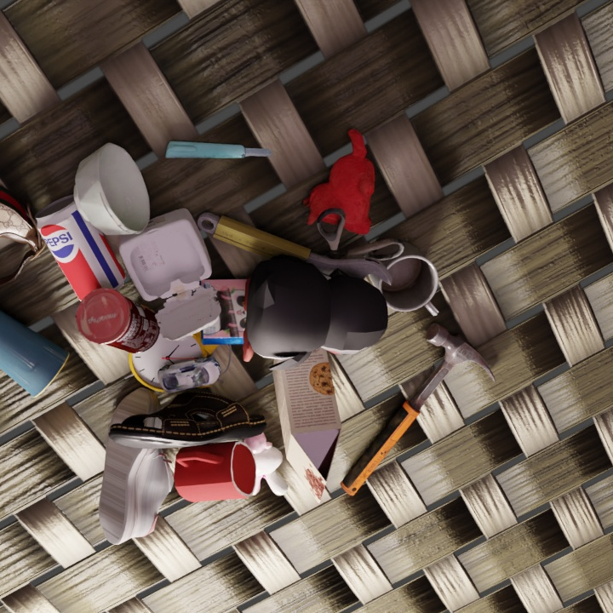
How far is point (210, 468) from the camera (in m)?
1.12
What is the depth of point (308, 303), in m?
0.94
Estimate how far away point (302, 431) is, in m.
1.06
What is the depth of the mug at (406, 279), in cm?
110.5
